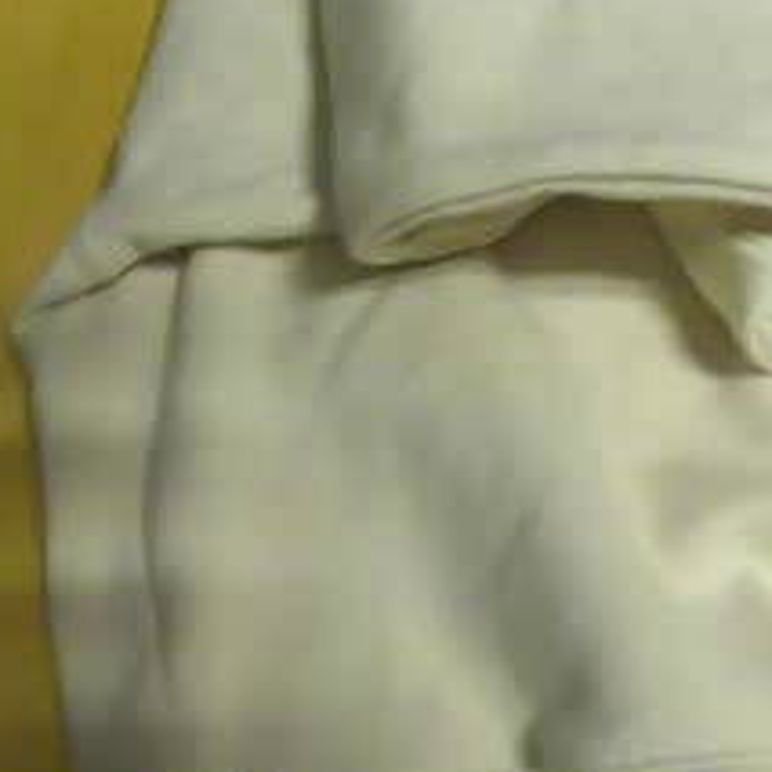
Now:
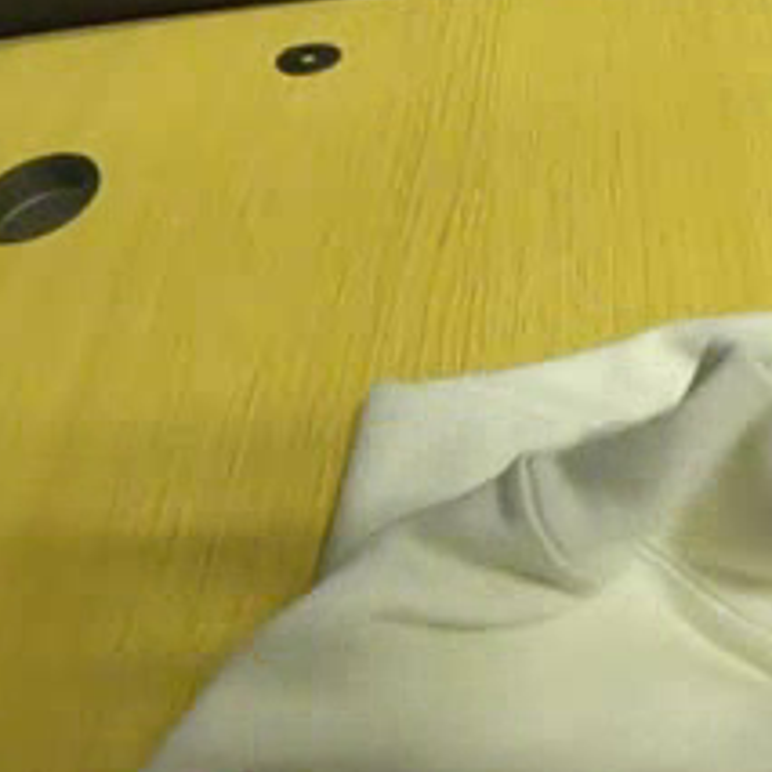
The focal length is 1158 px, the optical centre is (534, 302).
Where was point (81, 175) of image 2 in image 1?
out of view
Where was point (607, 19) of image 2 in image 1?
out of view
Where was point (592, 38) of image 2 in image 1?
out of view
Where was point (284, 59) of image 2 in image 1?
out of view
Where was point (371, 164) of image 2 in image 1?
out of view
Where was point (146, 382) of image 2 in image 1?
out of view
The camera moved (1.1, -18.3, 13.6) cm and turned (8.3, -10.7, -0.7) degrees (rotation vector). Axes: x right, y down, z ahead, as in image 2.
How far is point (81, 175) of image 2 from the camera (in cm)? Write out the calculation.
Same point in image 1: out of view, so can't triangulate
Estimated depth ≈ 39.6 cm
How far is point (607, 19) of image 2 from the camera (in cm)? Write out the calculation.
Same point in image 1: out of view, so can't triangulate
Estimated depth ≈ 44.1 cm
